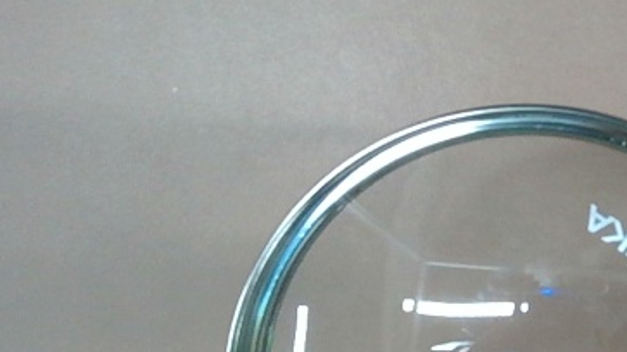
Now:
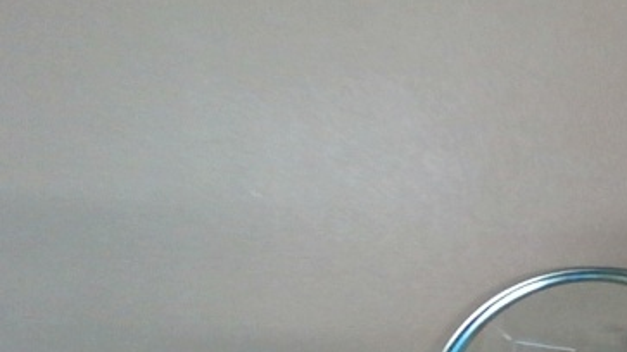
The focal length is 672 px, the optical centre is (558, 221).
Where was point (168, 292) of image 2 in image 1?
[90, 185]
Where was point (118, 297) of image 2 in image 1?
[39, 190]
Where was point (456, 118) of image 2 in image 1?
[371, 15]
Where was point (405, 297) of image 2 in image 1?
hidden
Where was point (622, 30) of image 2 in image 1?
out of view
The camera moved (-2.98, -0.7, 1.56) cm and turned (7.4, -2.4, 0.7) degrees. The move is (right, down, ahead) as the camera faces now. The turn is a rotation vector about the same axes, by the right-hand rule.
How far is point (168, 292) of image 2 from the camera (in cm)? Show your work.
Same point in image 1: (90, 185)
Lens distortion: small
Without the rotation = (90, 185) rotated by (-7.4, 2.4, -0.7) degrees = (130, 277)
Disparity in x = 130 - 168 = -38 px
Pixels from centre = 130 - 558 = -428 px
Depth = (focal length · move right - pixels from centre · move ahead) / disparity = (672 · (-2.98) - (-428) · 1.56) / (-38) = (-2002.56 - (-667.68)) / (-38) = -1334.88 / (-38) = 35.1 cm
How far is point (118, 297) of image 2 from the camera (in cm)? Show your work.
Same point in image 1: (39, 190)
Lens distortion: small
Without the rotation = (39, 190) rotated by (-7.4, 2.4, -0.7) degrees = (81, 283)
Disparity in x = 81 - 118 = -37 px
Pixels from centre = 81 - 558 = -477 px
Depth = (focal length · move right - pixels from centre · move ahead) / disparity = (672 · (-2.98) - (-477) · 1.56) / (-37) = (-2002.56 - (-744.12)) / (-37) = -1258.44 / (-37) = 34.0 cm
